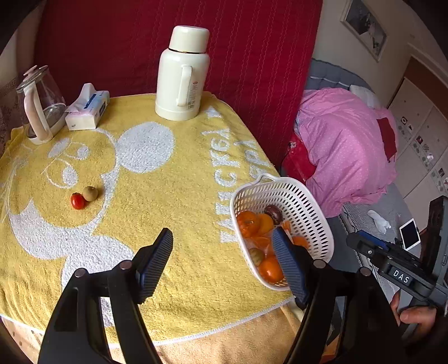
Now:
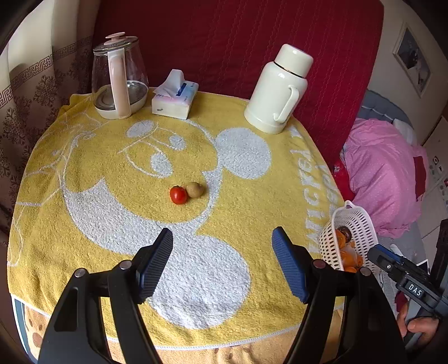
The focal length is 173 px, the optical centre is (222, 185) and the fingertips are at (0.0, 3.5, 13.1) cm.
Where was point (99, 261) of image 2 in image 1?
[33, 268]
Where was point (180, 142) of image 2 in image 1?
[85, 152]
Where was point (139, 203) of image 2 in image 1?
[54, 214]
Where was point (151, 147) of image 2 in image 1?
[63, 162]
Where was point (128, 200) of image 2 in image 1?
[47, 213]
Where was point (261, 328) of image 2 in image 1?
[166, 331]
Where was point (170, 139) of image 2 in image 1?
[78, 151]
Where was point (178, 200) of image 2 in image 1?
[77, 206]
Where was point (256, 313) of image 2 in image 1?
[156, 314]
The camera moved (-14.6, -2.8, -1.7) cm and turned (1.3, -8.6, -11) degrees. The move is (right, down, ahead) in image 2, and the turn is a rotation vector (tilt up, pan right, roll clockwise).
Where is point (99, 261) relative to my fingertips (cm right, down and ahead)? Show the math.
Same point in image 1: (33, 268)
Lens distortion: too large to triangulate
Estimated depth ≈ 18.8 cm
Right of the camera ≈ -18.1 cm
Down from the camera ≈ 11.2 cm
Offset = (right, down, depth) - fingertips = (-18.1, 11.2, 18.8) - (0.0, 3.5, 13.1) = (-18.1, 7.7, 5.7) cm
If I closed now, would that point be between the fingertips? no
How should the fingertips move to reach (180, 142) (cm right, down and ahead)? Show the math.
Same point in image 1: (85, 152)
Lens distortion: too large to triangulate
Estimated depth ≈ 33.9 cm
Right of the camera ≈ -8.5 cm
Down from the camera ≈ -8.7 cm
Offset = (right, down, depth) - fingertips = (-8.5, -8.7, 33.9) - (0.0, 3.5, 13.1) = (-8.5, -12.2, 20.8) cm
If I closed now, would that point be between the fingertips? no
